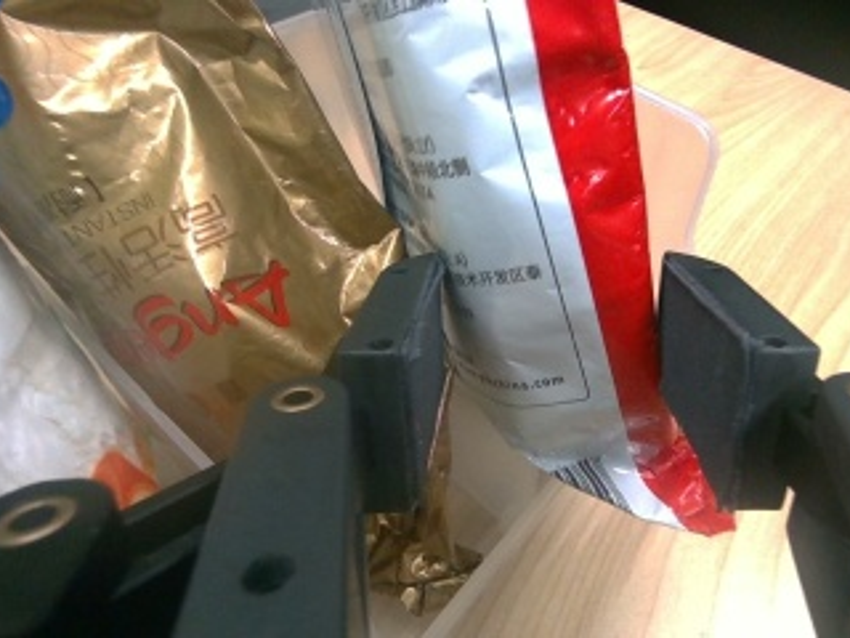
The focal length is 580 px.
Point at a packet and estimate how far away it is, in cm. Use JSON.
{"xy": [147, 155], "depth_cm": 11.6}
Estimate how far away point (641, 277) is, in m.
0.100
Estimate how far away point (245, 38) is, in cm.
12.0
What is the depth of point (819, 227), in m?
0.281
